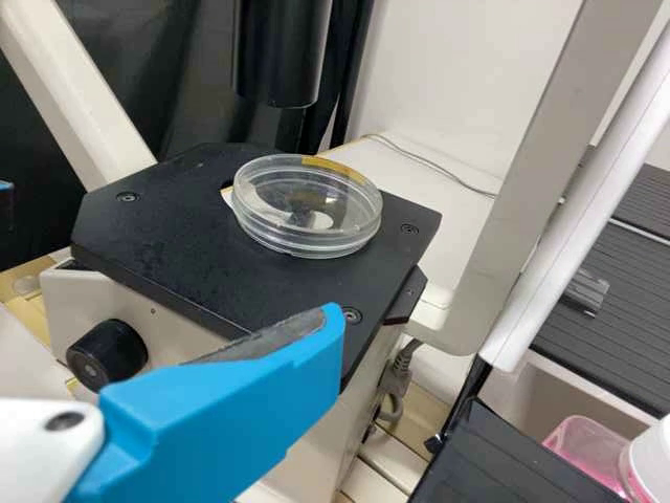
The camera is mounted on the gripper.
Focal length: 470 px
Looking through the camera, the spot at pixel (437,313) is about 260 millimetres away.
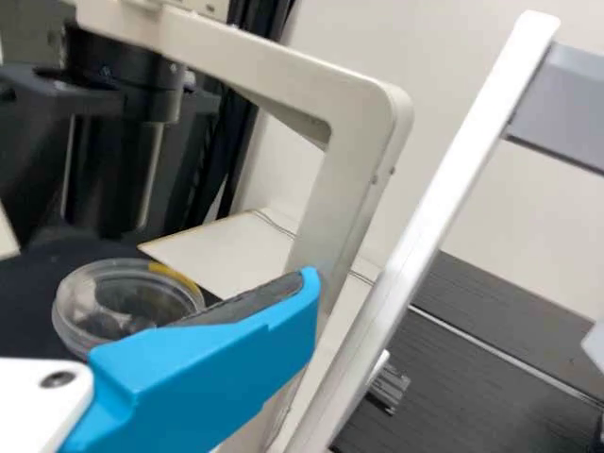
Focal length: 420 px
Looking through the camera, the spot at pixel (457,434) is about 313 millimetres away.
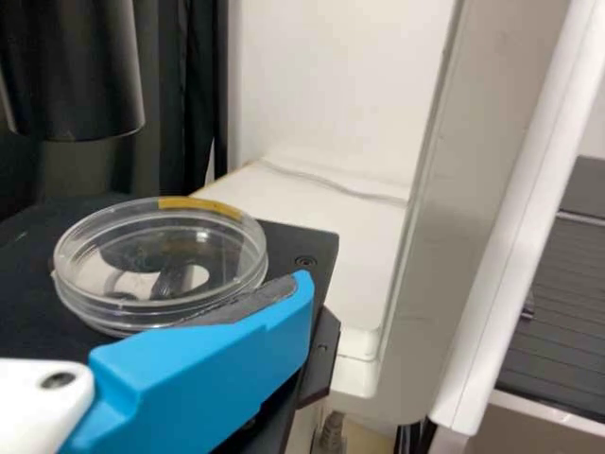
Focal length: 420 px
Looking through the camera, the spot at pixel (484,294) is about 150 millimetres away.
